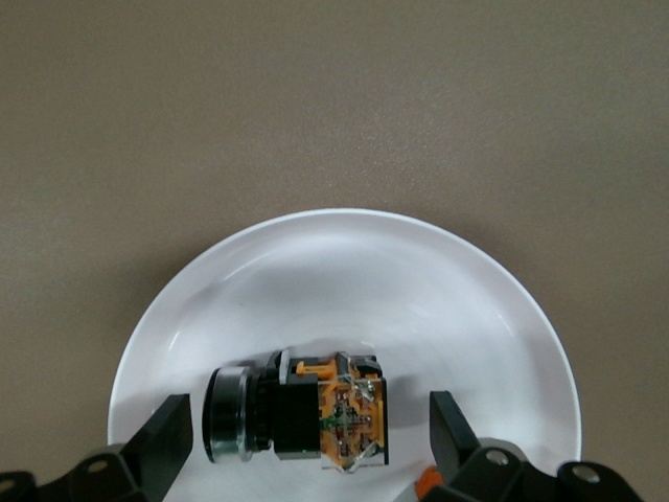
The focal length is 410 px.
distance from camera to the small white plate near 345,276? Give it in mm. About 165 millimeters.
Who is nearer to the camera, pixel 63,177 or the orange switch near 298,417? The orange switch near 298,417.
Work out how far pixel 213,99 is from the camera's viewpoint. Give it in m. About 0.166 meters.
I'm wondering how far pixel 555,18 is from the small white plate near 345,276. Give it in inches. About 5.3 inches.
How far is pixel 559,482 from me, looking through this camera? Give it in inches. About 3.8 inches.
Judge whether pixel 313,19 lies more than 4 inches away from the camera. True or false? True.
